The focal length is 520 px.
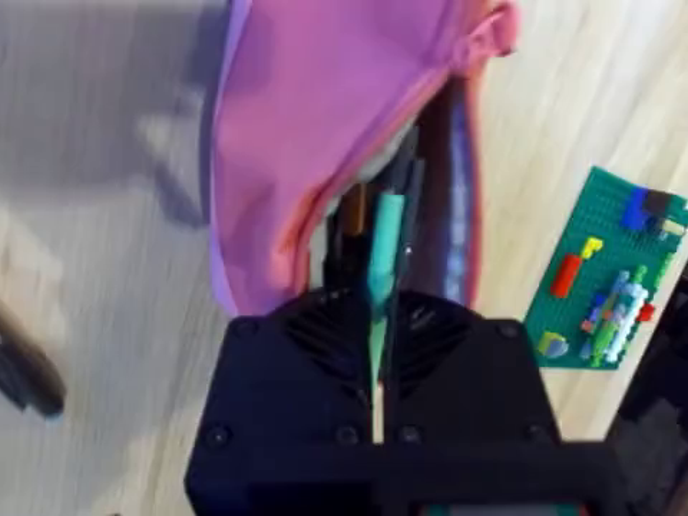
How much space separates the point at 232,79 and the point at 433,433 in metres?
0.147

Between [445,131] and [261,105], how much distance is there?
0.221ft

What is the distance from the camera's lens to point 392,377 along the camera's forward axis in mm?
148

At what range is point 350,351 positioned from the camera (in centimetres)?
16.1

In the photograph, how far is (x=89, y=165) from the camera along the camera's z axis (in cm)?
21.7

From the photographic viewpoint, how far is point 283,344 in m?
0.155

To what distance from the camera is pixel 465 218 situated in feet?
0.659

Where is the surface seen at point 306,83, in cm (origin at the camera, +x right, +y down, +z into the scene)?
(-1.3, -6.2, 18.6)

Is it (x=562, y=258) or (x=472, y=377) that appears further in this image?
(x=562, y=258)

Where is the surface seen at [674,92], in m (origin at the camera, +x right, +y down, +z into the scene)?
(0.247, -0.124, 0.377)

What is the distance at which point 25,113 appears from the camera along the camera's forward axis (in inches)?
7.88

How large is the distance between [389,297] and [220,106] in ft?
0.328

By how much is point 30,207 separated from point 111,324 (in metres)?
0.063

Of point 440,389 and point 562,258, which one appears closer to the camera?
point 440,389

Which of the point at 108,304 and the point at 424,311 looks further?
the point at 108,304

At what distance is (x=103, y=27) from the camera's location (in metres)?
0.200

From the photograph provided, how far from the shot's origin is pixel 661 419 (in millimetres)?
2610
